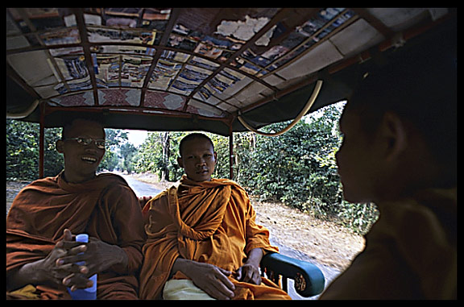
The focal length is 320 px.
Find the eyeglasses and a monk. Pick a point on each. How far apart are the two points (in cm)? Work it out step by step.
Eyeglasses: pixel (89, 142), depth ≈ 108.2 cm
Monk: pixel (403, 179), depth ≈ 66.4 cm
Offset across the image ≈ 83.7 cm
Depth offset = 108.2 - 66.4 = 41.8 cm
Total distance = sqrt(offset across the image^2 + depth offset^2) = sqrt(83.7^2 + 41.8^2) = 93.6 cm
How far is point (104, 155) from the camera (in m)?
1.10
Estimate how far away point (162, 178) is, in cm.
133.5
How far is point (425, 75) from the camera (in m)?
0.66
